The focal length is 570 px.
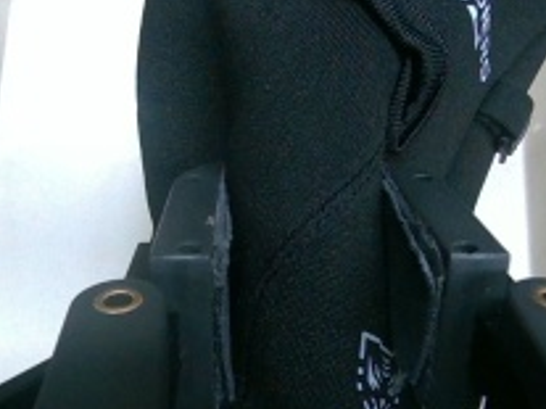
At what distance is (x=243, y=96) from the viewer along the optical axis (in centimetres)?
9.8

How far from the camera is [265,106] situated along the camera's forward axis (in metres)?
0.10

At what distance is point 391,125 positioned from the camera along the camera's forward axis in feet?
0.33

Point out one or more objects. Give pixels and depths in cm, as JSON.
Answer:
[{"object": "black fabric pouch", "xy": [323, 106], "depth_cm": 9.5}]

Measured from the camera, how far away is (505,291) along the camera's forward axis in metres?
0.08

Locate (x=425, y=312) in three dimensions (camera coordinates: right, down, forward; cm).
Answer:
(2.2, 1.5, 8.1)

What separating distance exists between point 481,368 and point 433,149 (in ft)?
0.13

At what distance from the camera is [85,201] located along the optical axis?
17.5cm

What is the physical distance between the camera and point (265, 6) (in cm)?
10.0

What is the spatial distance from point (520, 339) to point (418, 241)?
2.1 centimetres

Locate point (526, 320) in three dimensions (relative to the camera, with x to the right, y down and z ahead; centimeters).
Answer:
(3.1, 1.4, 6.9)

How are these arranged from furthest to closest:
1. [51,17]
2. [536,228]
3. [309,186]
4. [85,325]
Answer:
[536,228], [51,17], [309,186], [85,325]

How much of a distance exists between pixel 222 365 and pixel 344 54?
0.178ft

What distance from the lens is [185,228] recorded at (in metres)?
0.08

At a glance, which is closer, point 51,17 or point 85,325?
point 85,325

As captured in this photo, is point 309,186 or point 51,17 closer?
point 309,186

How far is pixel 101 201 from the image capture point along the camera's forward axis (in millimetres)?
176

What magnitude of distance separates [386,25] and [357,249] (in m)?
0.04
